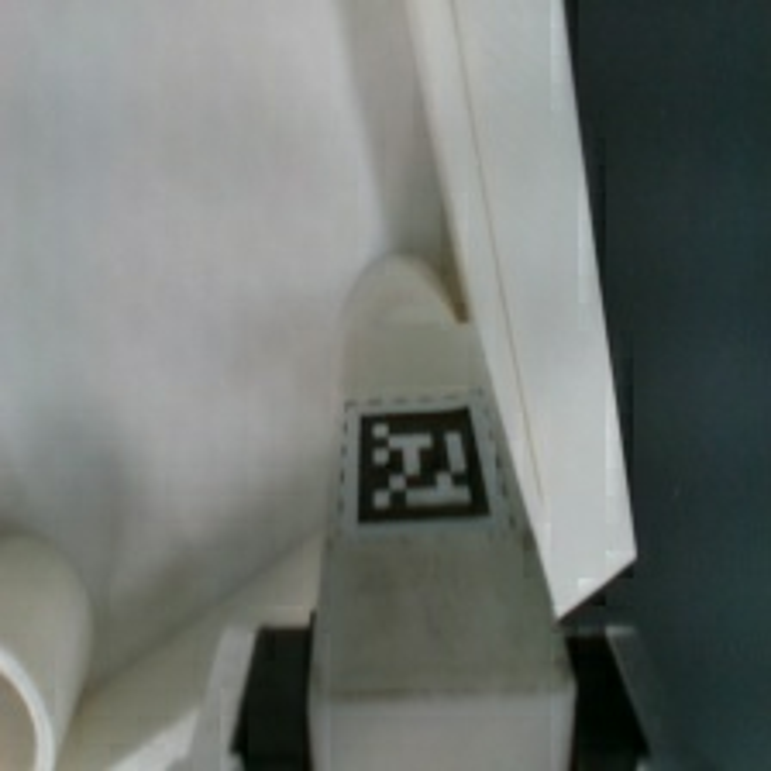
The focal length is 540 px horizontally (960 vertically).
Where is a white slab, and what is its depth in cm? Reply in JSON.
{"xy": [497, 74], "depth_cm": 11.2}
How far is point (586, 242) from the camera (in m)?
0.121
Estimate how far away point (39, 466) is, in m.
0.151
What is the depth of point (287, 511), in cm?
16.1
